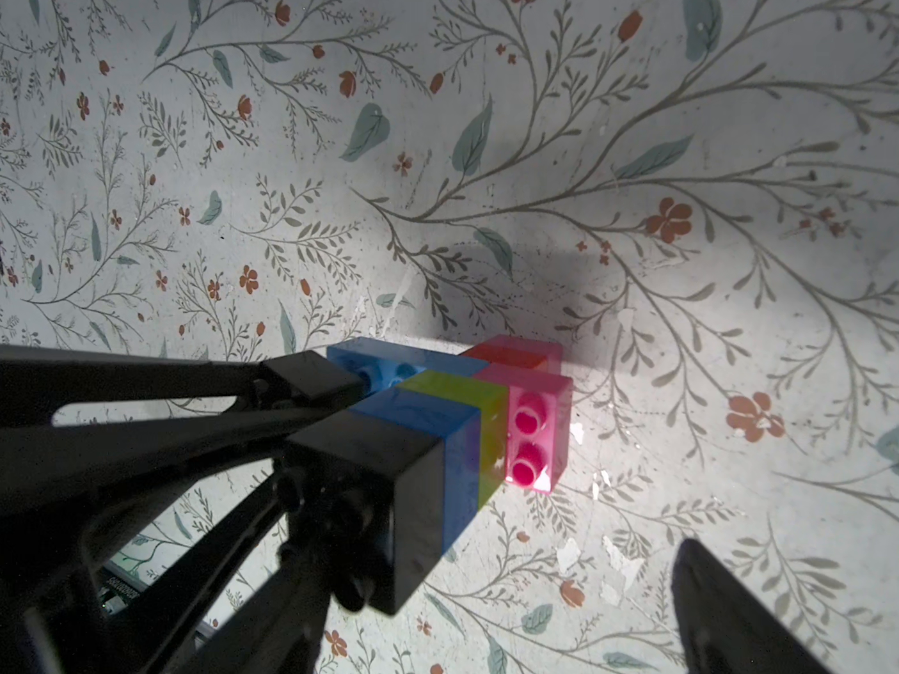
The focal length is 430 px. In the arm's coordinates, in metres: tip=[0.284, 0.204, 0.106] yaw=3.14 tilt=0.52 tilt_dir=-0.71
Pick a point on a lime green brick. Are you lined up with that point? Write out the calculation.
Lime green brick: pixel (473, 392)
Spot straight below the gripper: (604, 412)
Error right in the picture ≈ -0.025 m
Error up in the picture ≈ 0.025 m
Picture right, in the arm's axes = (cos(yaw), sin(yaw)) = (cos(3.14), sin(3.14)) = (-1.000, 0.002)
Picture up, in the arm's axes = (-sin(yaw), cos(yaw)) = (-0.002, -1.000)
Move = error right * picture right + error up * picture up = -0.025 * (-1.000, 0.002) + 0.025 * (-0.002, -1.000) = (0.025, -0.025) m
Goal = tip + move = (0.284, 0.204) + (0.025, -0.025) = (0.309, 0.179) m
Distance to move = sqrt(0.025^2 + (-0.025)^2) = 0.035 m
Lined up (within 0.02 m)? 0.035 >= 0.02, so no
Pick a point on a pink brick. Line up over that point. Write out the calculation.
Pink brick: pixel (541, 392)
Spot straight below the gripper: (604, 412)
Error right in the picture ≈ -0.009 m
Error up in the picture ≈ 0.023 m
Picture right, in the arm's axes = (cos(yaw), sin(yaw)) = (cos(3.14), sin(3.14)) = (-1.000, 0.002)
Picture up, in the arm's axes = (-sin(yaw), cos(yaw)) = (-0.002, -1.000)
Move = error right * picture right + error up * picture up = -0.009 * (-1.000, 0.002) + 0.023 * (-0.002, -1.000) = (0.009, -0.023) m
Goal = tip + move = (0.284, 0.204) + (0.009, -0.023) = (0.293, 0.181) m
Distance to move = sqrt(0.009^2 + (-0.023)^2) = 0.025 m
Already lined up (within 0.02 m)? 0.025 >= 0.02, so no
